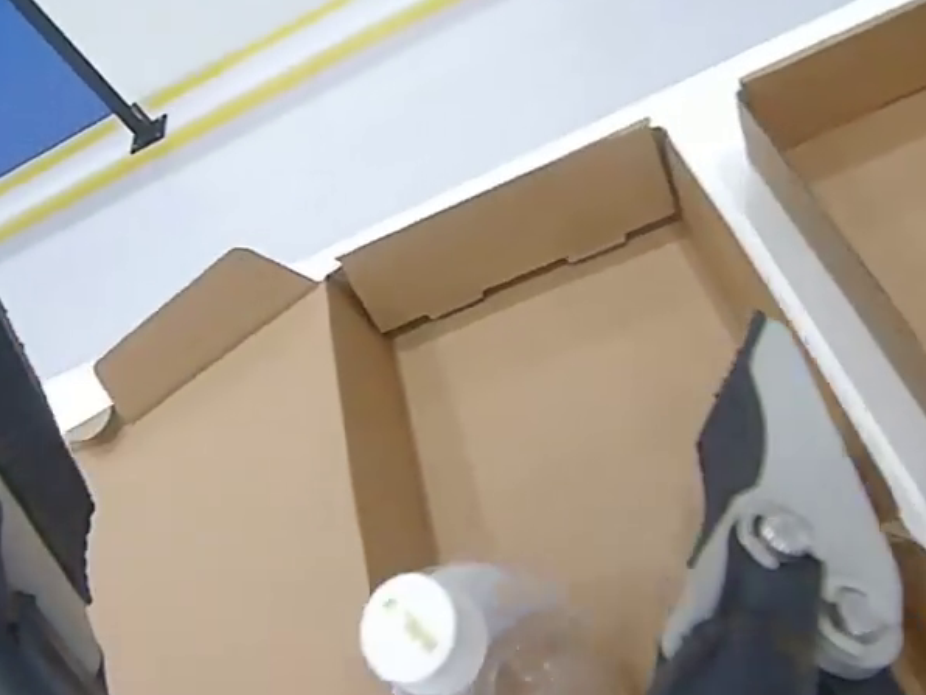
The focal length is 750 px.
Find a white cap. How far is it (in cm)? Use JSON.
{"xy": [420, 639], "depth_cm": 20.1}
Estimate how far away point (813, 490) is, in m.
0.093
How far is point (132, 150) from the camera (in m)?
2.496
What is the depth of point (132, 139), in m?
2.523
